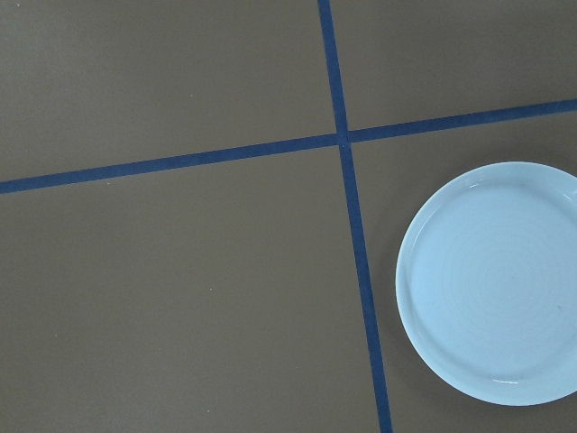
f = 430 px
What distance separates pixel (x=41, y=252) from the camera? approx. 0.368 meters
Depth reading at pixel (x=535, y=92)? approx. 0.352 meters
If I'm looking through this camera, how far away is the ringed plate @ (x=495, y=282)? approx. 0.345 meters
depth from camera for pixel (x=403, y=119) approx. 0.356 meters
